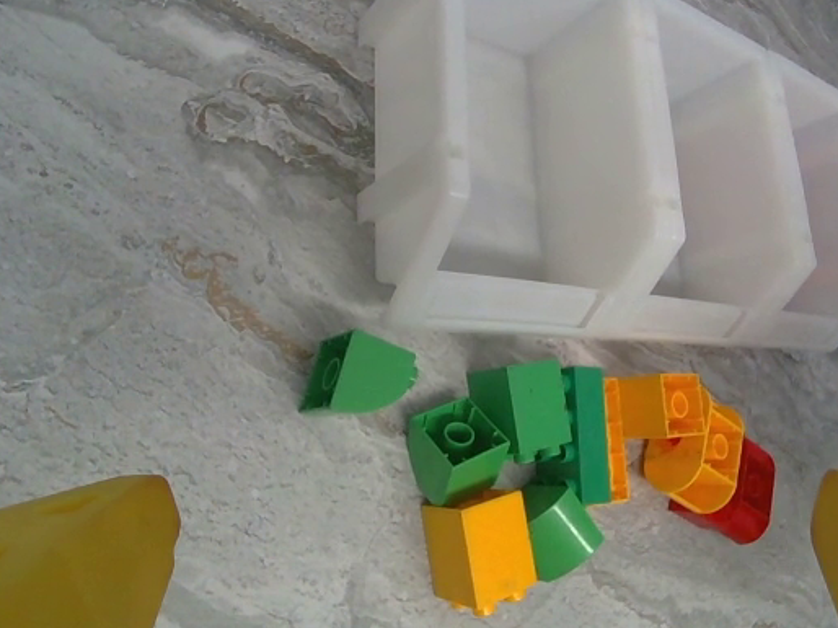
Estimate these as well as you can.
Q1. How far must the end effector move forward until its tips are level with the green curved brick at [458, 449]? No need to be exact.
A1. Roughly 14 cm

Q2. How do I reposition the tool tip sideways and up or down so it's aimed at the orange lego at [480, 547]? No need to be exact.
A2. 0 cm to the left; 14 cm down

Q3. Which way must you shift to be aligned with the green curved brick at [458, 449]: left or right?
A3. Left

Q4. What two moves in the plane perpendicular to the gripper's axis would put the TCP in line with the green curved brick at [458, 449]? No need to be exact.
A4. 1 cm to the left; 11 cm down

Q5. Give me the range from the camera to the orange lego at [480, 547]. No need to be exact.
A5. Roughly 25 cm

